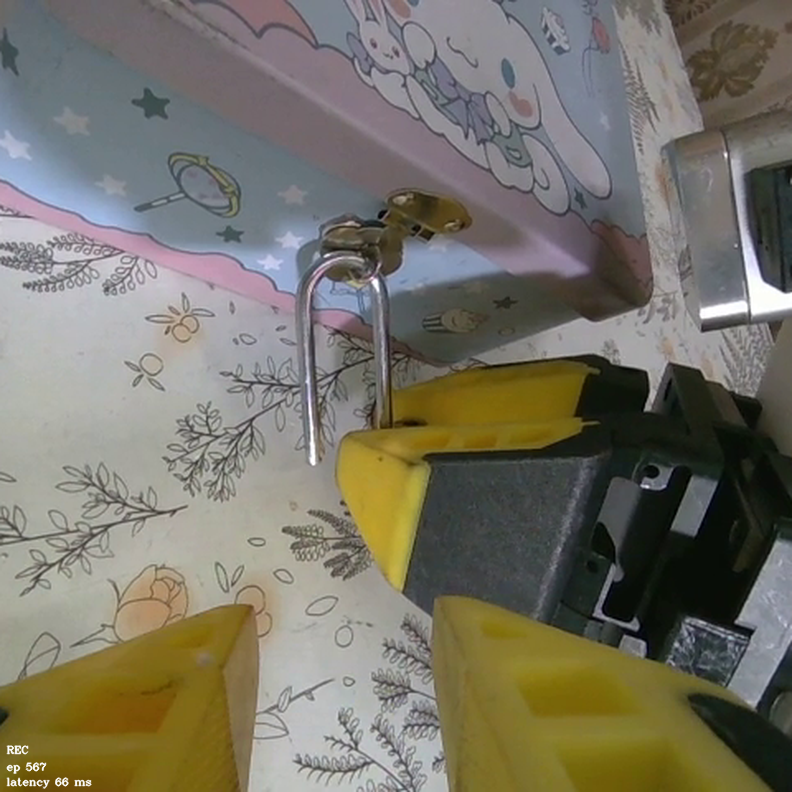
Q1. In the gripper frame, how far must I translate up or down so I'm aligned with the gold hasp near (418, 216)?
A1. 4.6 cm up

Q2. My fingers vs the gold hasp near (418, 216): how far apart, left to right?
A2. 1.6 cm right

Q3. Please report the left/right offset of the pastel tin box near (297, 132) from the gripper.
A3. 0.9 cm left

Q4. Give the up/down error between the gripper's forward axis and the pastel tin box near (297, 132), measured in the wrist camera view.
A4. 6.4 cm up

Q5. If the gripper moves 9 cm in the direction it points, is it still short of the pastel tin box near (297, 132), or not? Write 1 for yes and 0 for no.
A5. 0

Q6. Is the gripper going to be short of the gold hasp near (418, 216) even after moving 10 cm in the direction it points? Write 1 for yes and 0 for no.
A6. 0

